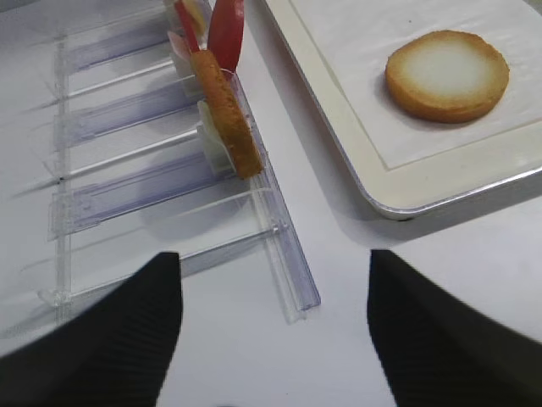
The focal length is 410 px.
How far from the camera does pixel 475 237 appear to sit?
0.29m

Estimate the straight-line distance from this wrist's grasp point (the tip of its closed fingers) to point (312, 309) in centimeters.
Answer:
16.9

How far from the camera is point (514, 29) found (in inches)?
15.26

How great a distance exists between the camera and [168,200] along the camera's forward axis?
1.127 feet

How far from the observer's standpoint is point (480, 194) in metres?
0.29

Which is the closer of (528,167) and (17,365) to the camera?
(17,365)

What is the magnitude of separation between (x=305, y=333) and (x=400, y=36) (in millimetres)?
296

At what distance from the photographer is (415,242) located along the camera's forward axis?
0.965 feet

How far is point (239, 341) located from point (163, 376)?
176mm

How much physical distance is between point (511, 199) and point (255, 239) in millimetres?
187

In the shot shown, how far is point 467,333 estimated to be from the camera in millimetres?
74

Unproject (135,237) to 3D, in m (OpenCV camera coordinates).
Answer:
(-0.108, 0.042, 0.328)

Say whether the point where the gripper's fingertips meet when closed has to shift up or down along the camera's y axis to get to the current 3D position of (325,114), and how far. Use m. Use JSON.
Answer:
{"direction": "up", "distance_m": 0.085}

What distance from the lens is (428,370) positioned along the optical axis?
80 millimetres

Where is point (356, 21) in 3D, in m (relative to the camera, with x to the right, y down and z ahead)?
(0.086, -0.167, 0.428)

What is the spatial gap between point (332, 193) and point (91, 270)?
19.4cm

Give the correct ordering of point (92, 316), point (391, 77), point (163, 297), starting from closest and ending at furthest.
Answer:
point (92, 316) → point (163, 297) → point (391, 77)

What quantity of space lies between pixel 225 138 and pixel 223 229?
0.08 metres

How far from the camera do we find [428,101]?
0.34 metres

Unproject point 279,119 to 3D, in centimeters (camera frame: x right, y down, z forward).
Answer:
(0.7, -5.9, 37.5)

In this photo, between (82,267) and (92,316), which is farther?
(82,267)

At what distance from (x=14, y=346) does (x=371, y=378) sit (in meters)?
0.24

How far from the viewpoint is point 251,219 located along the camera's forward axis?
32.3cm

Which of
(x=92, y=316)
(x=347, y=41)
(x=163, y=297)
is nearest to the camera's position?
(x=92, y=316)

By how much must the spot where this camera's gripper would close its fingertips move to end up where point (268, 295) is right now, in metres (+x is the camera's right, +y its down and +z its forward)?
(-0.004, 0.049, 0.167)

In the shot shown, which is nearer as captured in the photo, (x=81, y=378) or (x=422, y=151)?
(x=81, y=378)

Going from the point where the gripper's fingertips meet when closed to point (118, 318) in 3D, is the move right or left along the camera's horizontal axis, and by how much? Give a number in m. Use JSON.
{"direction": "left", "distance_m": 0.031}
